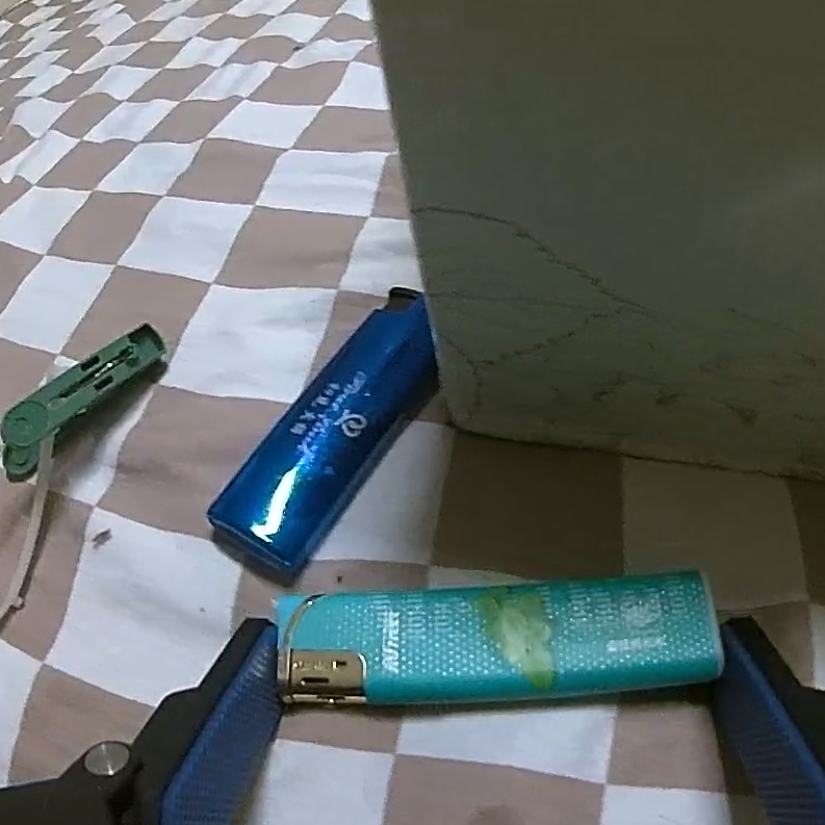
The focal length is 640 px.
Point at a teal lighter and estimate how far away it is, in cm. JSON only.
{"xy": [531, 640], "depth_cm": 10.6}
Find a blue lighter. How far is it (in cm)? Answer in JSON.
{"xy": [277, 509], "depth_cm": 12.3}
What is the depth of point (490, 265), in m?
0.10
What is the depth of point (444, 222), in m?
0.10
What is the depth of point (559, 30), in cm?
6.5
